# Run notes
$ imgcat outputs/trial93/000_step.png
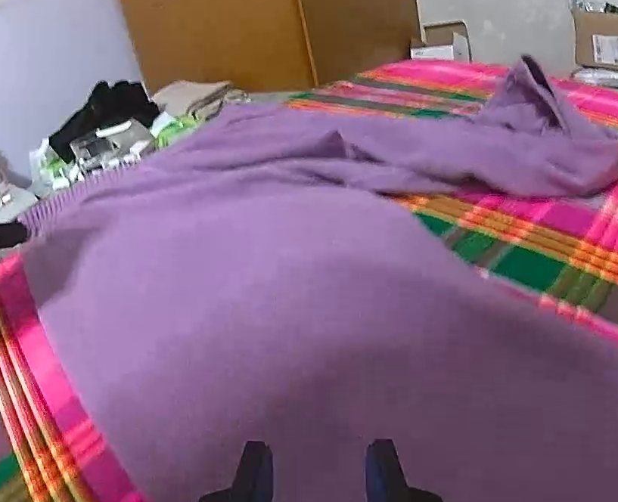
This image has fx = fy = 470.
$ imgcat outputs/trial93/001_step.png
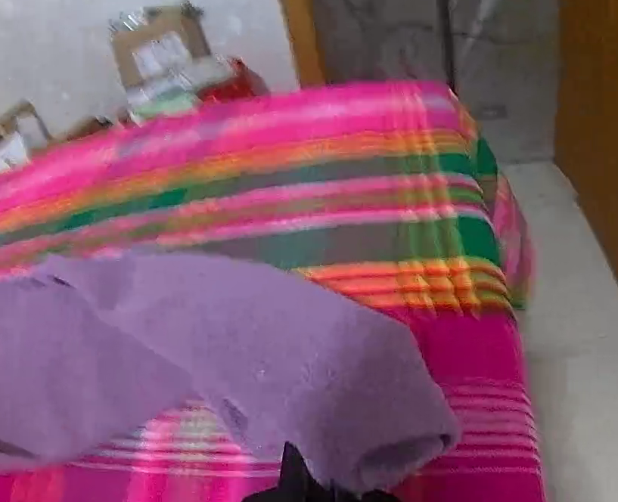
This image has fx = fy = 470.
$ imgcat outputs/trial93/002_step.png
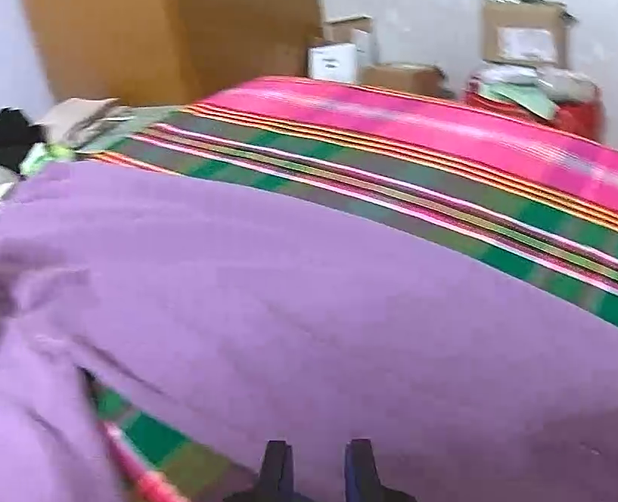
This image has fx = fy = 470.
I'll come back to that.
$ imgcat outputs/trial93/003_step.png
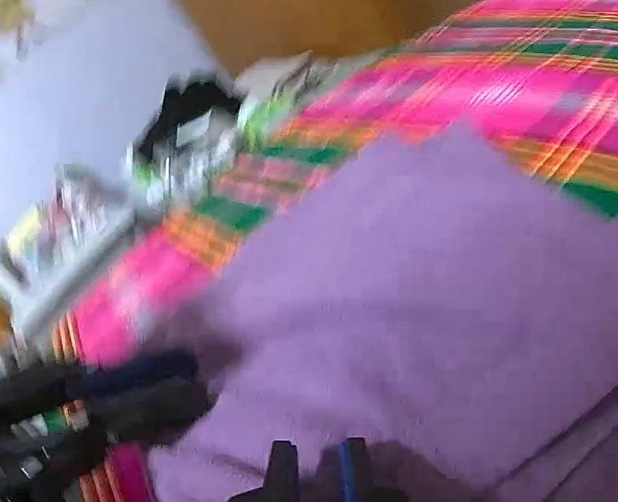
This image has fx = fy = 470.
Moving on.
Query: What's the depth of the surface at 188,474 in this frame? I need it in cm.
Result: About 15.5cm from the camera.
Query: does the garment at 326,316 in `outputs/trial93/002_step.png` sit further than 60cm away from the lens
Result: no
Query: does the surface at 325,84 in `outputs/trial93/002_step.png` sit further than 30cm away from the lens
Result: yes
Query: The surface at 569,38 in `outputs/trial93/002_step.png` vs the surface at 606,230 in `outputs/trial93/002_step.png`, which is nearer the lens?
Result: The surface at 606,230 in `outputs/trial93/002_step.png` sits closer.
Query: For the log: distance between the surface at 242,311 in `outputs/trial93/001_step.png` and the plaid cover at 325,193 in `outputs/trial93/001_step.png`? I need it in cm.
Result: approx 11.7cm
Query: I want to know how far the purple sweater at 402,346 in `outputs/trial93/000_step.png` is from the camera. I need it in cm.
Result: Roughly 20.4cm.
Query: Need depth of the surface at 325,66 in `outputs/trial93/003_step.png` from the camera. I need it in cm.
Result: About 114.2cm from the camera.
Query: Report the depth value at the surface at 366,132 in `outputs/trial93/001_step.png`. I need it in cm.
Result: Estimated at 32.2cm.
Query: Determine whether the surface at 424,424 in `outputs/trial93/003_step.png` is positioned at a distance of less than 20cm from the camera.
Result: yes
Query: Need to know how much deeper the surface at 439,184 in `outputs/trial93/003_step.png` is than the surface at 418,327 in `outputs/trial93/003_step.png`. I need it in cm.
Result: Around 5.9cm deeper.
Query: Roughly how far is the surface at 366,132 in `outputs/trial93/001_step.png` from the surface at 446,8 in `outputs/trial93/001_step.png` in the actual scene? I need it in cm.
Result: Somewhere around 123.4cm.
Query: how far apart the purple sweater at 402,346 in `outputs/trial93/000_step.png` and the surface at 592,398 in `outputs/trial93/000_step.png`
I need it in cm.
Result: Roughly 8.8cm.
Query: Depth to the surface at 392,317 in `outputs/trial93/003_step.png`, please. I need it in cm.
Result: The camera is 16.9cm from the surface at 392,317 in `outputs/trial93/003_step.png`.
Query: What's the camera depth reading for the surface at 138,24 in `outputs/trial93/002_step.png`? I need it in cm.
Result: I'd say 101.3cm.
